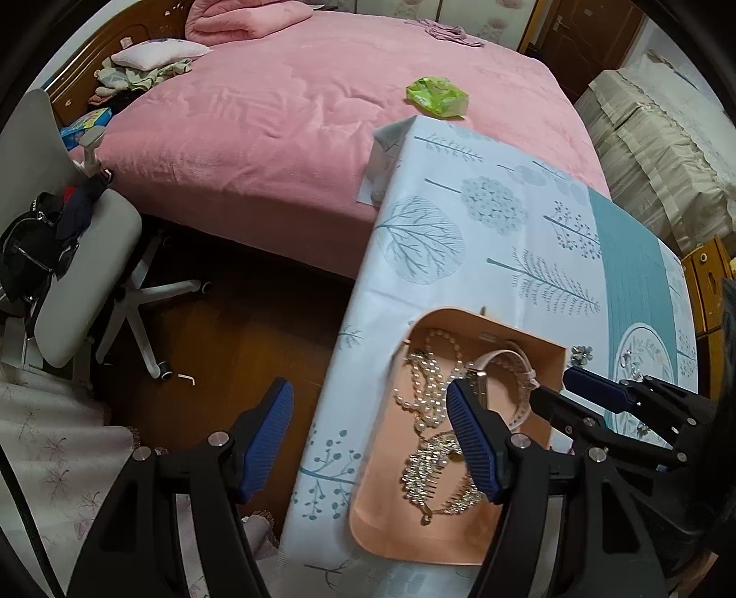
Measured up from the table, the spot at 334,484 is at 0.0 centimetres.
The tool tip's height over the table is 8.4 centimetres.
